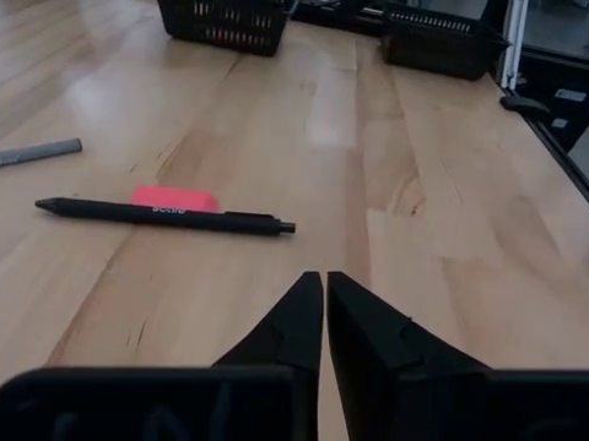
the surface at (287,235) distance from viewpoint (meters):
0.243
the black pen at pixel (165,214) z-depth (meters):
0.227
measured depth of the surface at (206,30) (meters):
0.448
